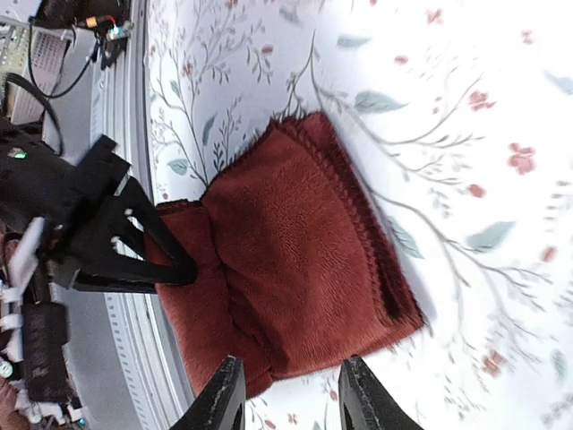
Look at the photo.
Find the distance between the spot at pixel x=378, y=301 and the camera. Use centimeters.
Looks like 14.5 cm.

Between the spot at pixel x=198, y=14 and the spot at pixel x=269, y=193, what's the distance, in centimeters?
approx 21.1 cm

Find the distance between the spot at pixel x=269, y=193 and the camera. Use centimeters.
Close to 18.6 cm.

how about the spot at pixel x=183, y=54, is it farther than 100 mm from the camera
Yes

